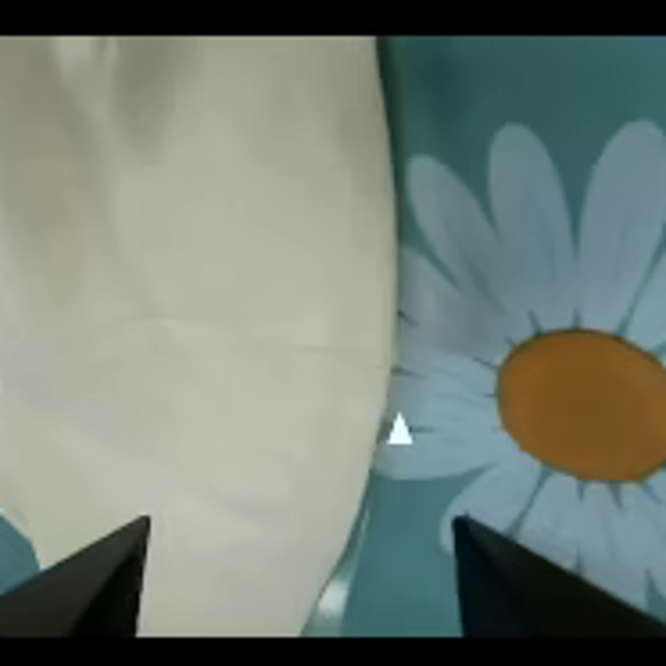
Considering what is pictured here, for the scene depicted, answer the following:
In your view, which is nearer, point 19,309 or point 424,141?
point 424,141

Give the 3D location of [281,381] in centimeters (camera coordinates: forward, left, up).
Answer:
(22.4, 1.4, -1.3)

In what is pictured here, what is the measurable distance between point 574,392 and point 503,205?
45 millimetres

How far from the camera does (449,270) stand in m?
0.18

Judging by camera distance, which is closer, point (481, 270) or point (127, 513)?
point (481, 270)

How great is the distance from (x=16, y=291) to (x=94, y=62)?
9.3cm

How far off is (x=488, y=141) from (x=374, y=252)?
1.47 inches

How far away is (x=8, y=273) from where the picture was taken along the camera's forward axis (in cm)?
25.5

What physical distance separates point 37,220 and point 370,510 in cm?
12.8

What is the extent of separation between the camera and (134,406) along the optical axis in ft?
0.85

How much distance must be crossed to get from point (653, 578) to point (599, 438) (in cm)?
4.1

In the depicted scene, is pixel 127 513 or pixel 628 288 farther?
pixel 127 513

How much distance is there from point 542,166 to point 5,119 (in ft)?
0.46

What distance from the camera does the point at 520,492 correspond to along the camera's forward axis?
0.20m

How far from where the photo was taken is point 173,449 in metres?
0.26

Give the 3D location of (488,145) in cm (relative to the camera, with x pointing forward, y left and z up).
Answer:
(16.3, -3.0, 3.6)

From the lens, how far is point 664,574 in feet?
0.64

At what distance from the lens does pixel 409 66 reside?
0.531 feet

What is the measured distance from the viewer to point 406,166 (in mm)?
173

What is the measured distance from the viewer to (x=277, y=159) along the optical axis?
18.5 centimetres

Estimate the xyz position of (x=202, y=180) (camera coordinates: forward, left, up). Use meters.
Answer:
(0.199, 0.031, 0.037)
